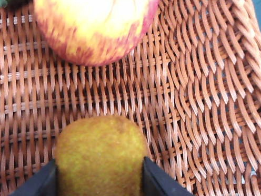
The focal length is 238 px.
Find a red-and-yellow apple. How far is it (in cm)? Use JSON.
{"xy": [96, 18], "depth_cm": 11.7}
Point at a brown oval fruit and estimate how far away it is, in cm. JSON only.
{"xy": [100, 177], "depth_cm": 10.8}
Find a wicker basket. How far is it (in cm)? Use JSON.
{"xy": [202, 113], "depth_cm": 15.8}
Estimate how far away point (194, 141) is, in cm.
16.3
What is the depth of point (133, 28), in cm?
12.6
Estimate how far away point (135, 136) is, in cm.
11.9
